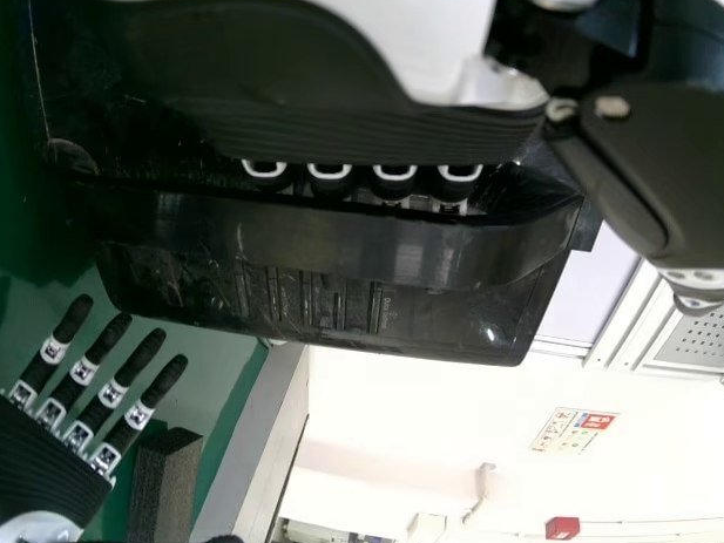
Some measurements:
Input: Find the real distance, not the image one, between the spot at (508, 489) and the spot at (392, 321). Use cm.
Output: About 107.2 cm
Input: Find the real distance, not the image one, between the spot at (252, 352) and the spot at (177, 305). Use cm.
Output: About 45.3 cm
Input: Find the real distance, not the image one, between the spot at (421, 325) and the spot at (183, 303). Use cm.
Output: About 13.7 cm
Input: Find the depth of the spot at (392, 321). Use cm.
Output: About 23.8 cm
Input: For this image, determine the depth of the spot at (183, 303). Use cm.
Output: About 25.3 cm
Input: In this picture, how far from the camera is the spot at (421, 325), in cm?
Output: About 23.7 cm
